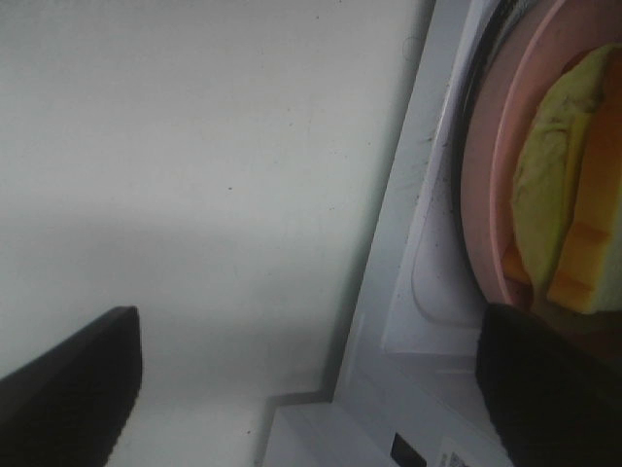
[request] How much farther forward along the gripper's axis is the pink plate at (558, 29) than the fingertips (centimeters)? Just the number.
[reply] 15.5
[request] In its own camera frame, must the tool tip rise or drop to point straight at the pink plate at (558, 29)?
[reply] up
[request] Give me the side offset to the pink plate at (558, 29), measured from the fingertips. In centimeters, please. Just the number. Use signs: + is right.
[reply] 12.5
